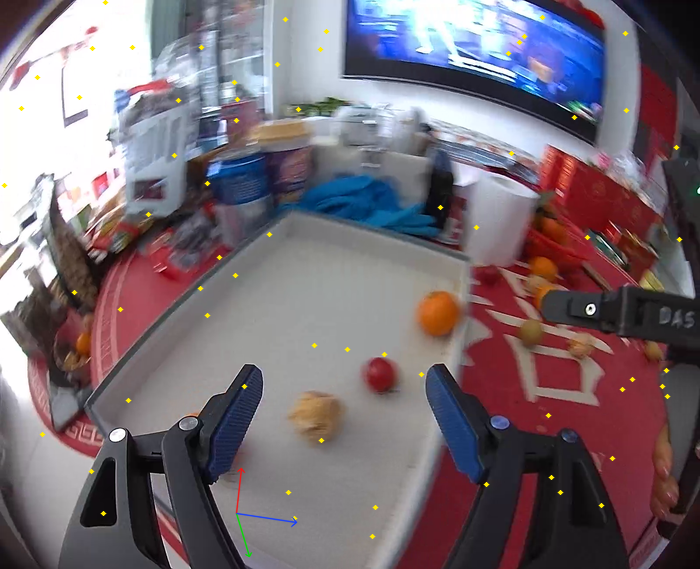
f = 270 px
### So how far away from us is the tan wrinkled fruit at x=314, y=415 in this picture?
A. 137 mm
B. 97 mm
A.

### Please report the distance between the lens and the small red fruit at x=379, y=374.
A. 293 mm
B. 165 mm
B.

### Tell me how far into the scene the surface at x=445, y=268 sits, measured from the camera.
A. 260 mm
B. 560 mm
A.

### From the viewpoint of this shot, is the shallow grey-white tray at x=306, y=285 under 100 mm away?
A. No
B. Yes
A.

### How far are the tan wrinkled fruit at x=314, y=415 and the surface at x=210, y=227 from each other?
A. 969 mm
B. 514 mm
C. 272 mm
C.

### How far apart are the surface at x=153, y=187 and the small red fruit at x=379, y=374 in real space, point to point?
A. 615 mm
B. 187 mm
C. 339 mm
C.

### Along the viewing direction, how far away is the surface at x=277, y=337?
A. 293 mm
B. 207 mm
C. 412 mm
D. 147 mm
B.

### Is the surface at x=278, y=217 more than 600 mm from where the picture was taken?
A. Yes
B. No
B.

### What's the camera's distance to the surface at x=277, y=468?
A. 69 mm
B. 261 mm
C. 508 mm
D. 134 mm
D.

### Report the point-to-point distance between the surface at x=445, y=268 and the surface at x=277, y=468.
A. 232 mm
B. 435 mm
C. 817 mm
A.

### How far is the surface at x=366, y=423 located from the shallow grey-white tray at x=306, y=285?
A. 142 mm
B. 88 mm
A.

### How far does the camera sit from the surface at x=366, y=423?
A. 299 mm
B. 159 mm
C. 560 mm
B.

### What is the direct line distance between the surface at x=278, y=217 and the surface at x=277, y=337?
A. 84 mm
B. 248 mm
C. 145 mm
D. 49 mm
C.

